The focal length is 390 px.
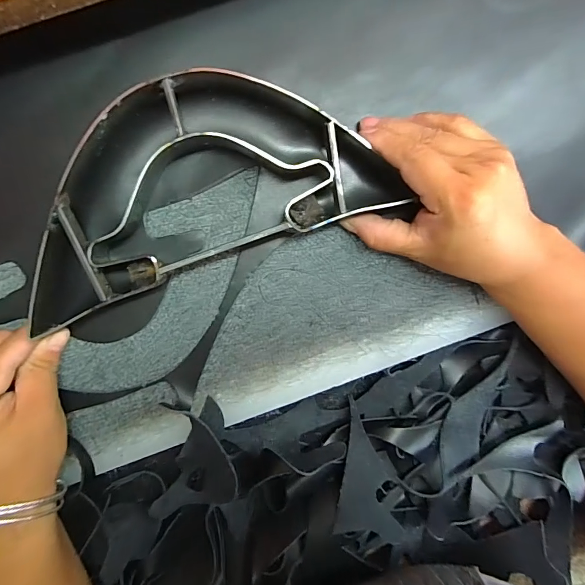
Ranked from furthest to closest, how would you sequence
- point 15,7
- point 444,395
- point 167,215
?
point 444,395 → point 167,215 → point 15,7

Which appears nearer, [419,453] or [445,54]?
[445,54]

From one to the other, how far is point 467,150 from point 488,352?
16.8cm

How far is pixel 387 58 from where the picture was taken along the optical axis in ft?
0.90

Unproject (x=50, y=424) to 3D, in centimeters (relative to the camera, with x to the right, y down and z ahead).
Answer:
(-15.5, 8.5, 24.8)

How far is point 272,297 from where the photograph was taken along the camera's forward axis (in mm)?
286

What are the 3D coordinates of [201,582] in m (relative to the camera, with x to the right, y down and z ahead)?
(-0.072, 0.231, 0.307)

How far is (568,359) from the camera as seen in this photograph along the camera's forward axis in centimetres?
27.2

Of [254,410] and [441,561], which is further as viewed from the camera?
[441,561]

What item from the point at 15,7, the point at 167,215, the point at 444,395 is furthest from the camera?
the point at 444,395

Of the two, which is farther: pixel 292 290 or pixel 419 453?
pixel 419 453

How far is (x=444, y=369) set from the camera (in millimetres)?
329

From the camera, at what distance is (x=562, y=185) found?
300 millimetres

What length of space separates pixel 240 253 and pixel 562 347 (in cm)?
23.8

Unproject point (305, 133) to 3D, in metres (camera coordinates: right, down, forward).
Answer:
(0.009, -0.111, 0.268)

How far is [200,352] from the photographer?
28.5cm

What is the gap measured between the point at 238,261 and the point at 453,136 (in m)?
0.17

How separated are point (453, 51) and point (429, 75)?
2.4cm

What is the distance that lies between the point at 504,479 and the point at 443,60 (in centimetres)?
33.5

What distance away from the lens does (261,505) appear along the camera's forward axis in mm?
332

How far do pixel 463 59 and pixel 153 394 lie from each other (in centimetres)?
33.1

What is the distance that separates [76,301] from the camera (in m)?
0.27

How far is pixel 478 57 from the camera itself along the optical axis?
279 mm
